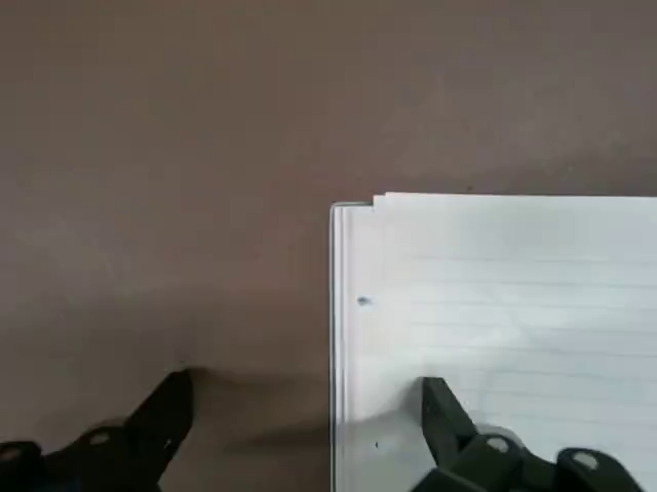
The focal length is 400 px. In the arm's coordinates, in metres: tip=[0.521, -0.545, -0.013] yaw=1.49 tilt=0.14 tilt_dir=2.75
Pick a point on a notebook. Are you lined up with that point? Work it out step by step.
Notebook: pixel (518, 299)
Spot straight below the gripper: (309, 380)
Gap right in the image ≈ 0.075 m
Gap up in the image ≈ 0.034 m
Image right, in the arm's axes = (cos(yaw), sin(yaw)) = (cos(1.49), sin(1.49)) = (0.081, 0.997)
Image up, in the arm's axes = (-sin(yaw), cos(yaw)) = (-0.997, 0.081)
Move = gap right × image right + gap up × image up = 0.075 × (0.081, 0.997) + 0.034 × (-0.997, 0.081) = (-0.028, 0.078) m
Goal = tip + move = (0.521, -0.545) + (-0.028, 0.078) = (0.493, -0.467) m
Length of the move = √((-0.028)² + 0.078²) = 0.083 m
Lined up (within 0.02 m)? 0.083 ≥ 0.02, so no
